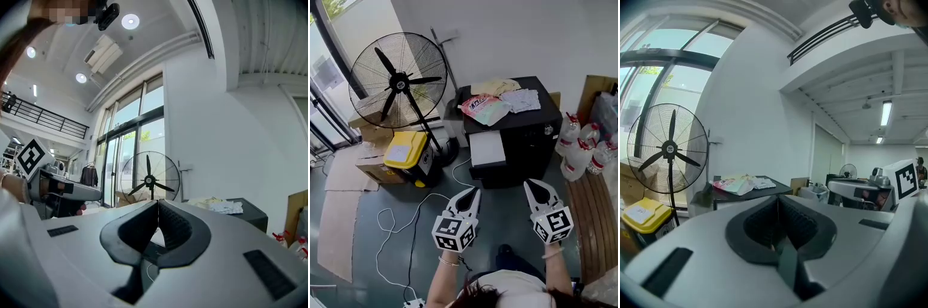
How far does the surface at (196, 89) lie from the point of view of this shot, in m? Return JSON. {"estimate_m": 1.34}
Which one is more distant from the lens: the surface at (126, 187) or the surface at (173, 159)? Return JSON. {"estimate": "surface at (126, 187)"}
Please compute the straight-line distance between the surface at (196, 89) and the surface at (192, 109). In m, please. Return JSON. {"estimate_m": 0.45}
